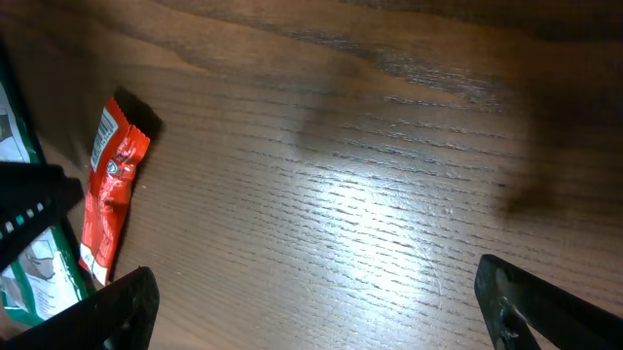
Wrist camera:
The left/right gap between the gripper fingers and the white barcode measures 4.1 inches to the left.
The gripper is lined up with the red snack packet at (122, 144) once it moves 3.7 inches to the left and 0.7 inches up.
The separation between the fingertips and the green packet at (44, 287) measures 10.6 inches.
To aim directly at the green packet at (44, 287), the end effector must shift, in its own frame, down.
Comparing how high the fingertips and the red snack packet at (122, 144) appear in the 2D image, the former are lower.
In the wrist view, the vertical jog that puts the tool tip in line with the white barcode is 1.0 inches up.
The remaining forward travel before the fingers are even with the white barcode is 3.3 inches.
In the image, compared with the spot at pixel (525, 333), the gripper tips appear higher.
